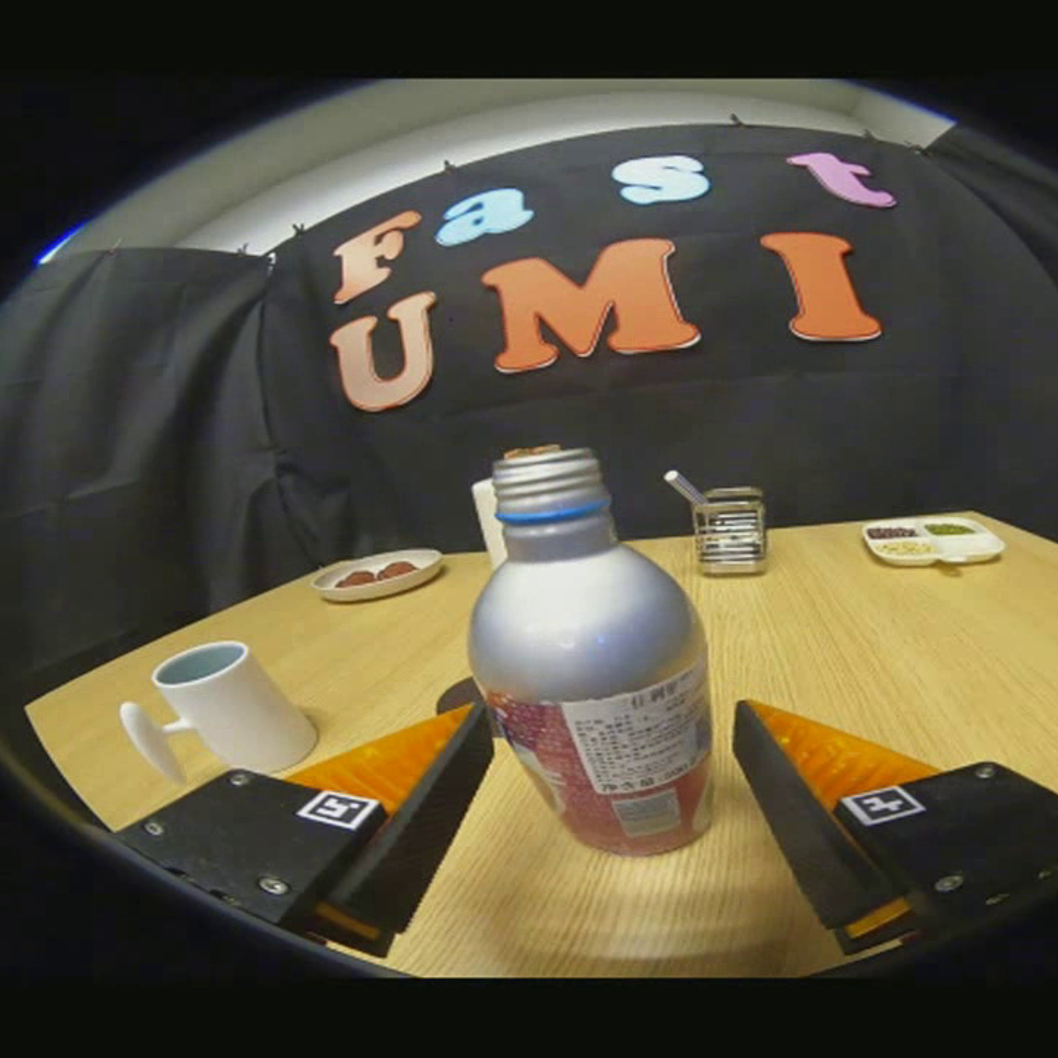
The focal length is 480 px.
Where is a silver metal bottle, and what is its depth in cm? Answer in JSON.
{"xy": [594, 661], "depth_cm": 11.6}
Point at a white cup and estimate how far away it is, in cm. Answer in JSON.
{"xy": [228, 709], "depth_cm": 20.2}
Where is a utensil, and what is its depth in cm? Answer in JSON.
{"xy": [731, 529], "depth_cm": 51.8}
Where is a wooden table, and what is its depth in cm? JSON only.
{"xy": [969, 675], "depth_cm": 23.1}
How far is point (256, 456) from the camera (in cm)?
89.8
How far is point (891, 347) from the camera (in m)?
0.66
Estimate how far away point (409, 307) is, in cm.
82.6
